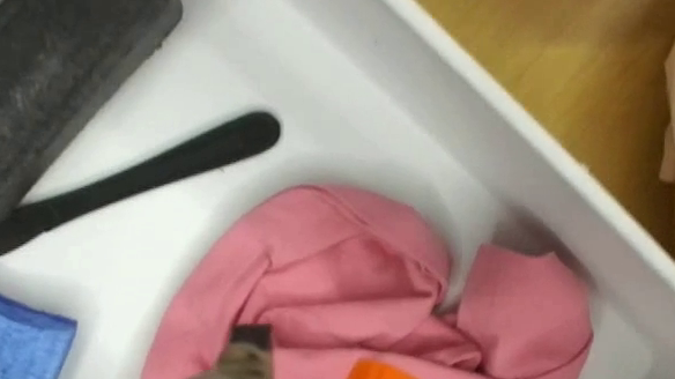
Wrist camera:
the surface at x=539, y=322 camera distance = 38.9 cm
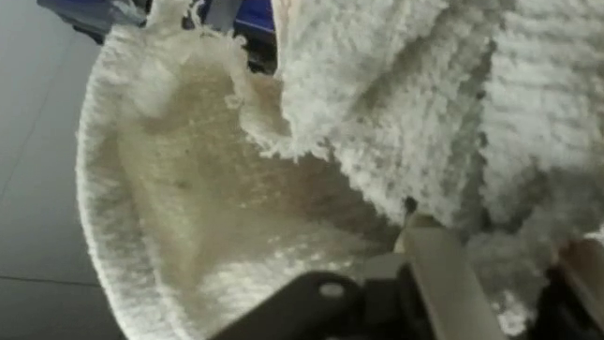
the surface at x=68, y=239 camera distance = 446.9 cm
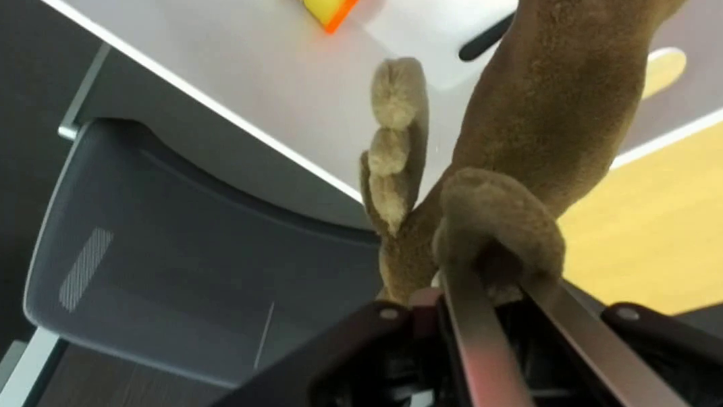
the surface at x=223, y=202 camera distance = 77.1 cm
